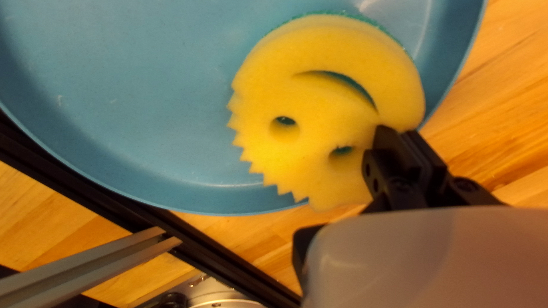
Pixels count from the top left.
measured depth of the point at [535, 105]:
22.0 centimetres
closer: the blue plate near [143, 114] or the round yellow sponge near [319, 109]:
The round yellow sponge
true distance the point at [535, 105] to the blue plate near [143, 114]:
27.3 centimetres
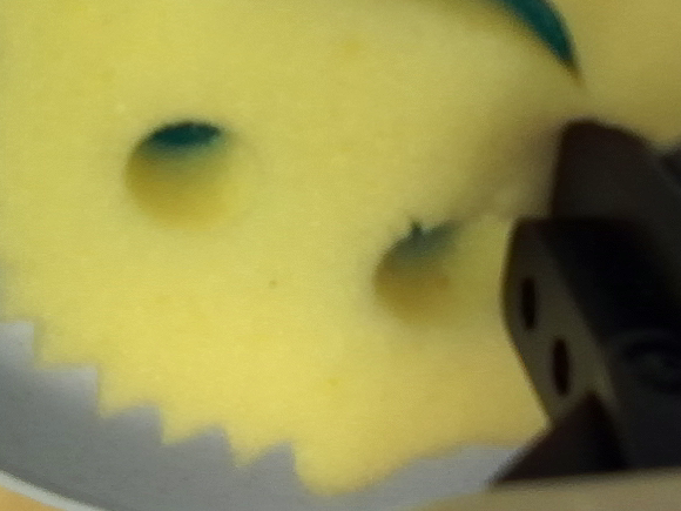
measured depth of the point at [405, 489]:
24.1 centimetres
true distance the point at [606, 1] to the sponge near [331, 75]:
3.1 centimetres
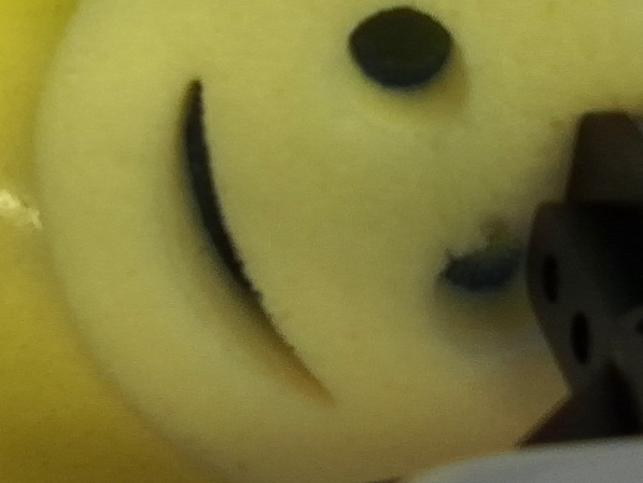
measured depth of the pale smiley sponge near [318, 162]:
16.7 centimetres
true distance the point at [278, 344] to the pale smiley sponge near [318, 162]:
3.1 centimetres
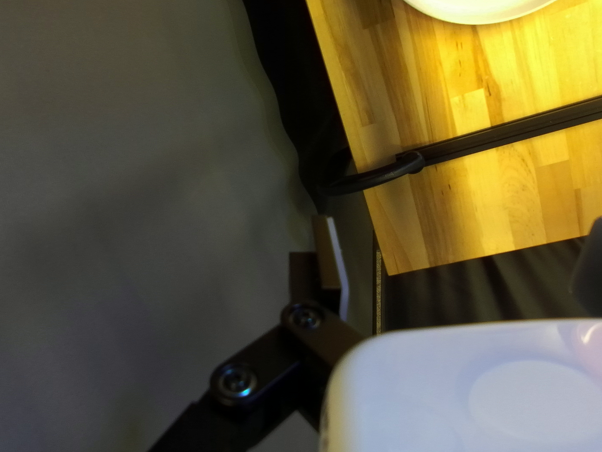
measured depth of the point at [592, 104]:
45.7 centimetres
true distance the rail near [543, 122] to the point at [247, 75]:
30.2 centimetres
